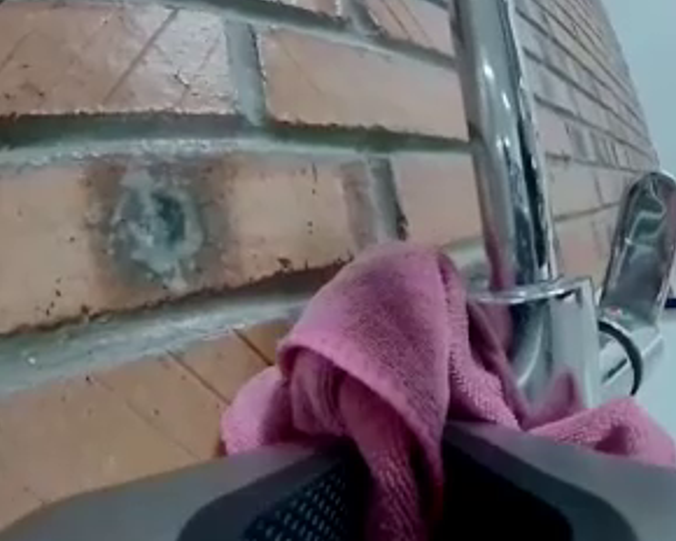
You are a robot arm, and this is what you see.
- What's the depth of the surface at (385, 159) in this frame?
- 6.5 inches
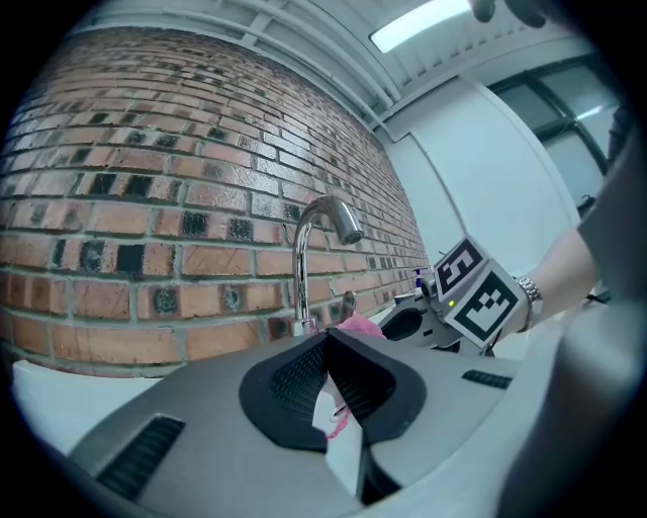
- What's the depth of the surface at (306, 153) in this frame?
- 18.0 inches
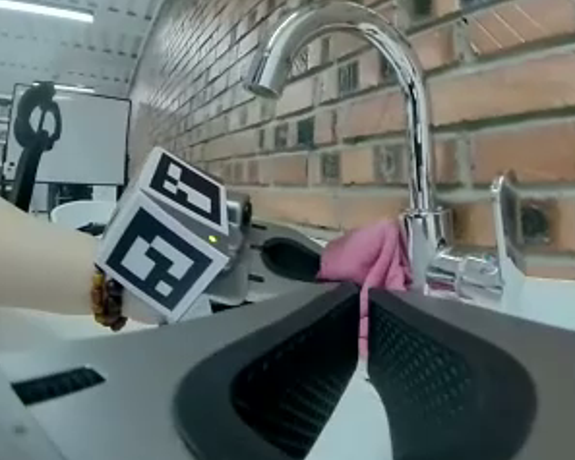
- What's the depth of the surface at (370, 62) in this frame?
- 12.4 inches
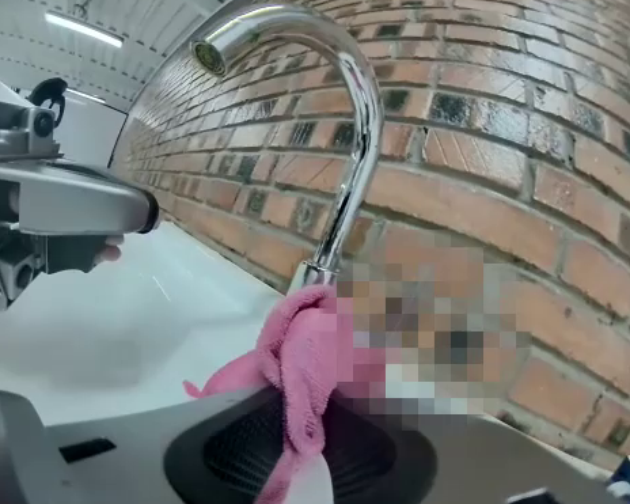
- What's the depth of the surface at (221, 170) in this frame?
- 15.7 inches
